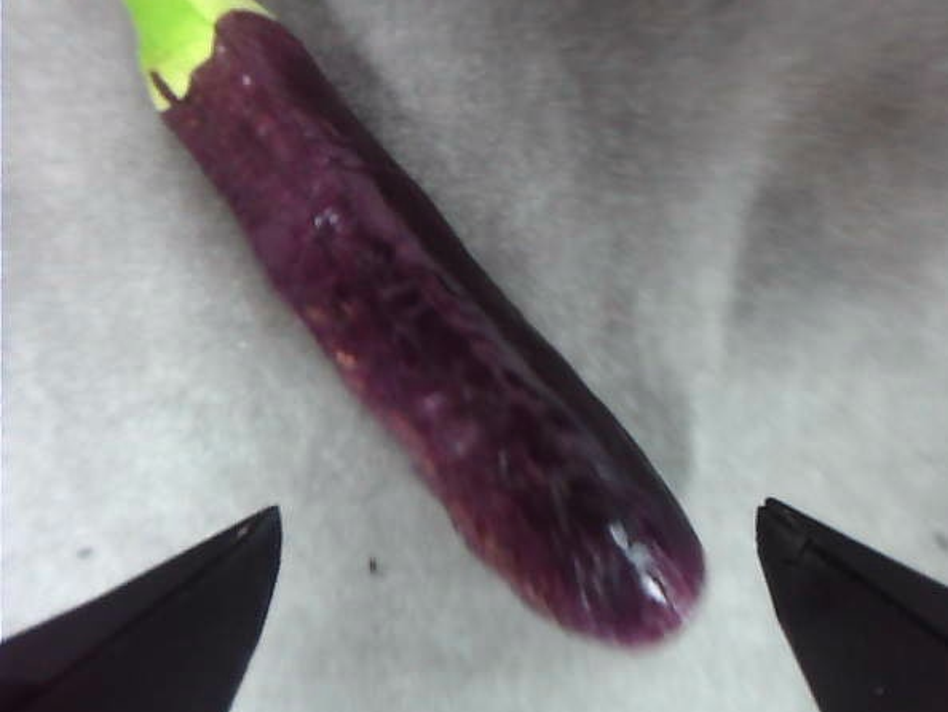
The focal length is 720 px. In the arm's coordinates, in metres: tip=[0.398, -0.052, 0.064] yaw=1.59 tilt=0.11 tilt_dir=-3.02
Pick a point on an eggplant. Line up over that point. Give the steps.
Eggplant: pixel (548, 489)
Spot straight below the gripper: (523, 500)
Gap right in the picture: about 0.005 m
Gap up in the picture: about 0.002 m
Picture right, in the arm's axes = (cos(yaw), sin(yaw)) = (cos(1.59), sin(1.59)) = (-0.019, 1.000)
Picture up, in the arm's axes = (-sin(yaw), cos(yaw)) = (-1.000, -0.019)
Move = gap right * picture right + gap up * picture up = 0.005 * (-0.019, 1.000) + 0.002 * (-1.000, -0.019) = (-0.002, 0.005) m
Target = tip + move = (0.398, -0.052) + (-0.002, 0.005) = (0.396, -0.047) m
Distance to move = sqrt((-0.002)^2 + 0.005^2) = 0.005 m
Lined up already (within 0.02 m)? 0.005 < 0.02, so yes
